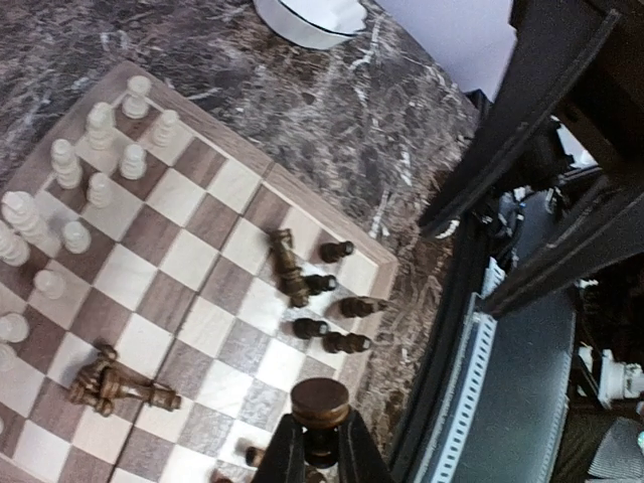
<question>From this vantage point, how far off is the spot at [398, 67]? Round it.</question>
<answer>43 centimeters</answer>
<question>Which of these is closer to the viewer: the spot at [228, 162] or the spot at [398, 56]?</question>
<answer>The spot at [228, 162]</answer>
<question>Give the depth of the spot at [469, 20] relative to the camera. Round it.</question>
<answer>48 centimeters</answer>
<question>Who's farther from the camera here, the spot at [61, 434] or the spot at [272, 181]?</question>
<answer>The spot at [272, 181]</answer>
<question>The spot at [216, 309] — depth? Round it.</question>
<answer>21 centimeters</answer>
